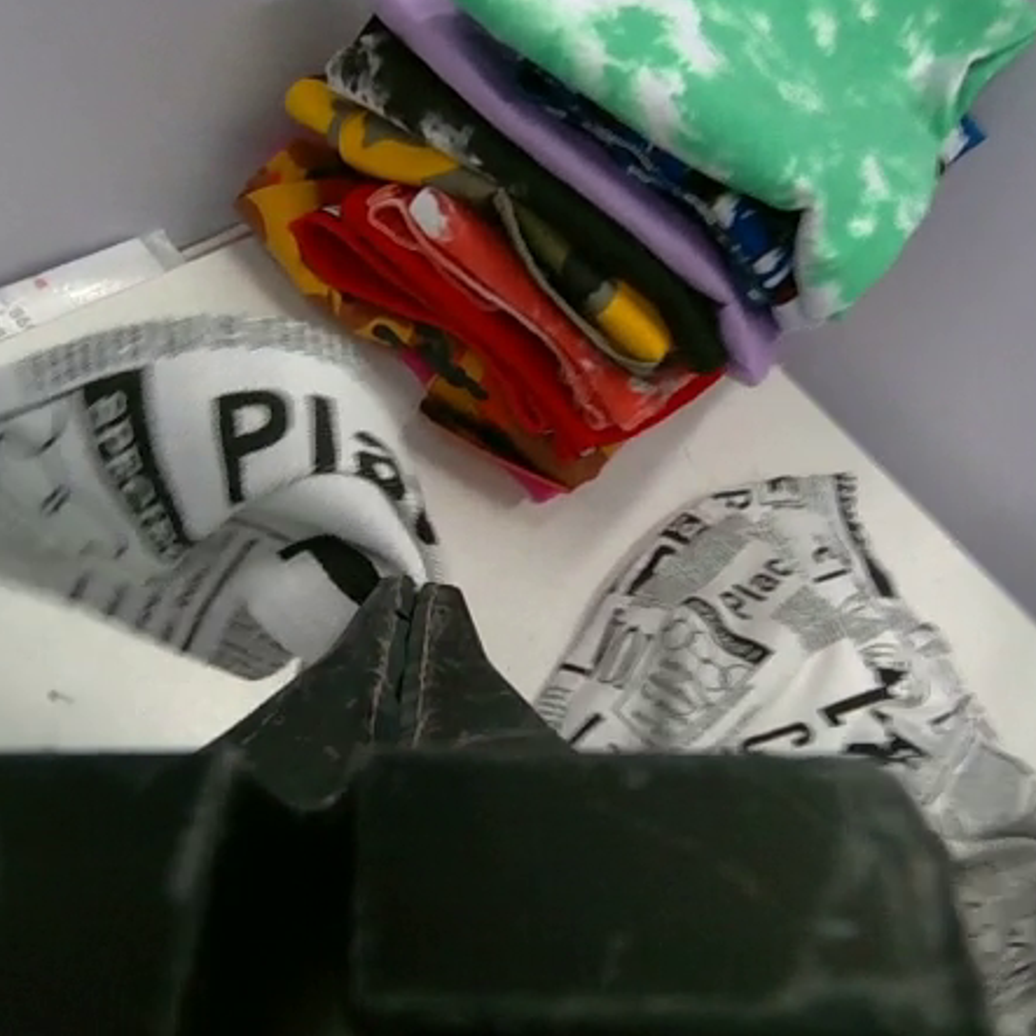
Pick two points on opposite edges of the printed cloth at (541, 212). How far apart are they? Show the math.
Physical span ~ 25.1 cm
Edges: (344, 47), (729, 369)
Apparent span = sqrt((729 - 344)**2 + (369 - 47)**2) = 502 px
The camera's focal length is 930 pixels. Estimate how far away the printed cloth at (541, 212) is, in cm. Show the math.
Depth = focal length * physical span / apparent span = 930 * 25.1 / 502 = 46.5 cm
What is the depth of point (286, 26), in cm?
50.3
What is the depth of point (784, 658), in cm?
54.5
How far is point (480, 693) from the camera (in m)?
0.10
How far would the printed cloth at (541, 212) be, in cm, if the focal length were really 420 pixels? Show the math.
Depth = focal length * physical span / apparent span = 420 * 25.1 / 502 = 21.0 cm
